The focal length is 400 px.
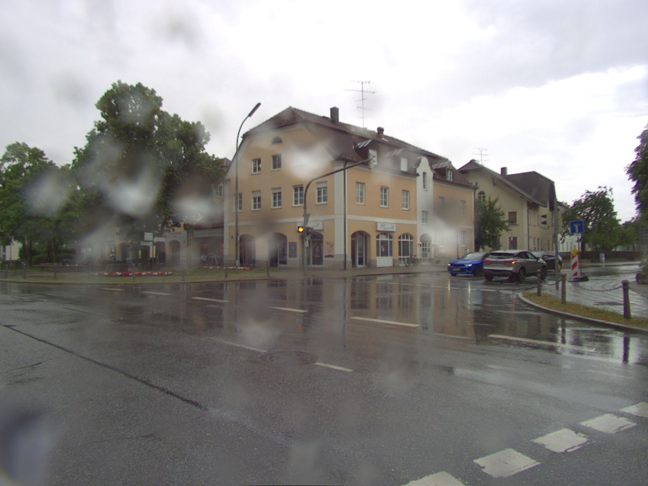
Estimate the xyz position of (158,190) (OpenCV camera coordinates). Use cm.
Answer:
(-1233, -380, 2939)

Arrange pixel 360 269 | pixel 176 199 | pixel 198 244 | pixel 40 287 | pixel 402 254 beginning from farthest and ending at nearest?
pixel 198 244, pixel 402 254, pixel 360 269, pixel 176 199, pixel 40 287

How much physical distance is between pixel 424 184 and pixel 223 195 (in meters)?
20.9

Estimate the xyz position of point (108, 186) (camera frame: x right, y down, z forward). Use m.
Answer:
(-13.62, -3.45, 24.70)

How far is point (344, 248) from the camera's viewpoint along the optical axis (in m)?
29.9

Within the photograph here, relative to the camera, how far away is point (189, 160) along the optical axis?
27.7 meters

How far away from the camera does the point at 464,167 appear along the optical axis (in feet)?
196

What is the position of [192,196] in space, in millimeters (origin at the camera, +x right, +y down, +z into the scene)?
(-9647, -3315, 29147)

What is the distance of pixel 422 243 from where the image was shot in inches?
1470

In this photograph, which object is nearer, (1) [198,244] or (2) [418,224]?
(2) [418,224]

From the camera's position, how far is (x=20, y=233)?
36.0 m

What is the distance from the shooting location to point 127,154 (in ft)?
87.5

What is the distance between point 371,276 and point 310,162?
1013 cm

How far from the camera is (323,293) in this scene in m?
32.6

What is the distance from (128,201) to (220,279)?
928cm

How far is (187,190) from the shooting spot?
28.4 meters

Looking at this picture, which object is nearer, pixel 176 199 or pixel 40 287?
pixel 40 287

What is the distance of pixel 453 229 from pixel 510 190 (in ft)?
65.5

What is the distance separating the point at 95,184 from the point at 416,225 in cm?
2578

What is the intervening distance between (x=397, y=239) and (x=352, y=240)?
4.33 metres

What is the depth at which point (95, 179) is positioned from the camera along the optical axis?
1024 inches

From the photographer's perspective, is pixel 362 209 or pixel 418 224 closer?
pixel 362 209

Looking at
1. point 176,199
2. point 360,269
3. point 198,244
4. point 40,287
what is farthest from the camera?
point 198,244
